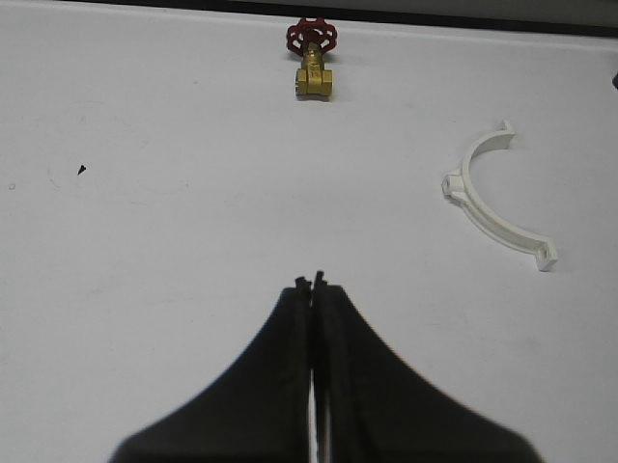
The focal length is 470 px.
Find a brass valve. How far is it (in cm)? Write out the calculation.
Position in the image: (312, 39)
Endpoints: (309, 93), (312, 22)
Span in pixels = sqrt((312 - 309)^2 + (93 - 22)^2) = 71 px
Actual span ≈ 7.3 cm
Distance = focal length * actual span / span in pixels = 470 * 7.3 / 71 = 48.3 cm
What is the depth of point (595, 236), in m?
0.410
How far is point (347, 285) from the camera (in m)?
0.361
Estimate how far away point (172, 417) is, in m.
0.066
